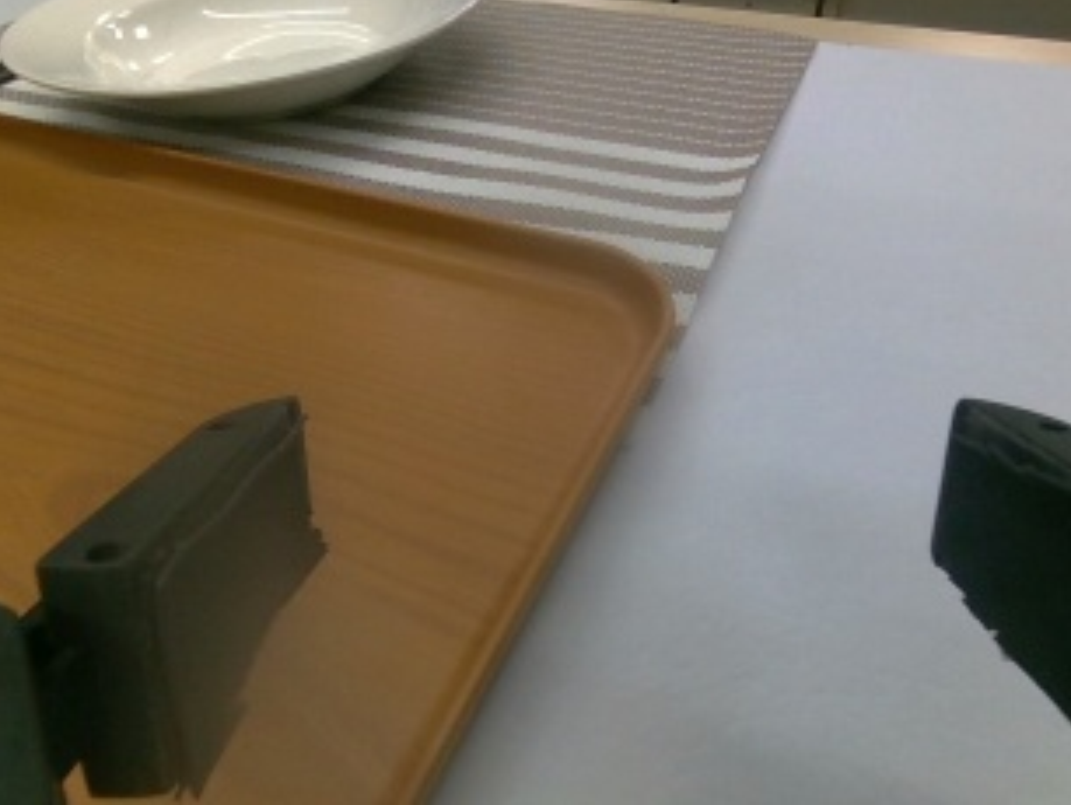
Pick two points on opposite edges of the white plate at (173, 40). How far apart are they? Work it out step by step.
Physical size ≈ 17.7 cm
Opposite edges: (1, 42), (418, 42)
Size in the image = 418 − 1 = 417 px
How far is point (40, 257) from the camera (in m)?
0.246
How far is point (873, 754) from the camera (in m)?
0.133
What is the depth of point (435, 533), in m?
0.164
